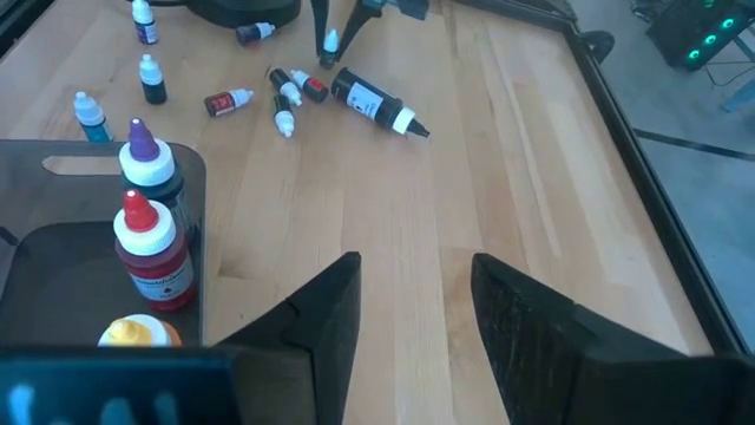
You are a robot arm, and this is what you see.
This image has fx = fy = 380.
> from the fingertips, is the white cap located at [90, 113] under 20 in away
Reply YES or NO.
YES
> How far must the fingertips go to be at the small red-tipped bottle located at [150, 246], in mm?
166
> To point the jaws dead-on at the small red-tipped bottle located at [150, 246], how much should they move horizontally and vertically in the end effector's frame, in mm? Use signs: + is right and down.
-134, 35
